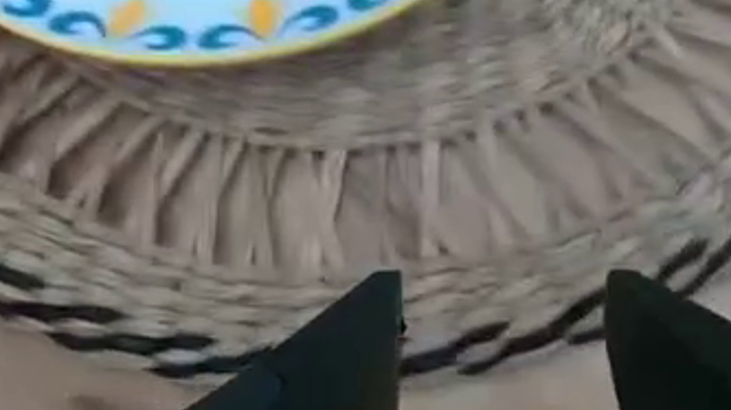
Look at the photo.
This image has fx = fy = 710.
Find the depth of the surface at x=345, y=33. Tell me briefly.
Looks like 0.181 m.
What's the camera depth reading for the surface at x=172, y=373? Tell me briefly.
About 0.183 m from the camera.
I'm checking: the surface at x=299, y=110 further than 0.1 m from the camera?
Yes
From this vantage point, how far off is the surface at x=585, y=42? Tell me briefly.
Approximately 0.196 m.
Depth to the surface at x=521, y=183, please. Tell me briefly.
Somewhere near 0.186 m.
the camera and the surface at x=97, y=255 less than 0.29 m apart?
Yes
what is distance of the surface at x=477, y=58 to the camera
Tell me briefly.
Around 0.197 m.
